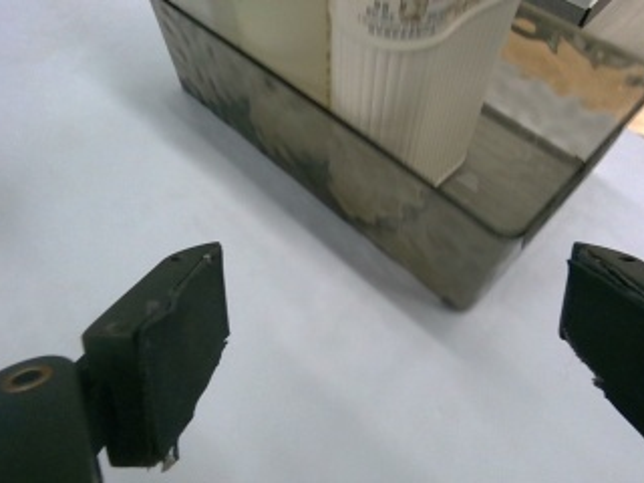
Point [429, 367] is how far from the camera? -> 21.3 cm
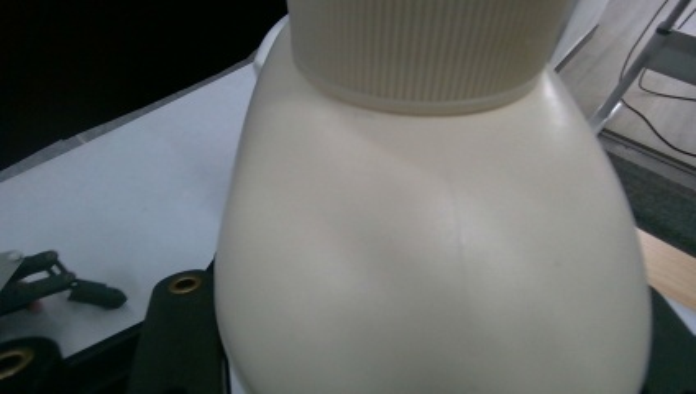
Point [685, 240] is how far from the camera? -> 113.0 cm
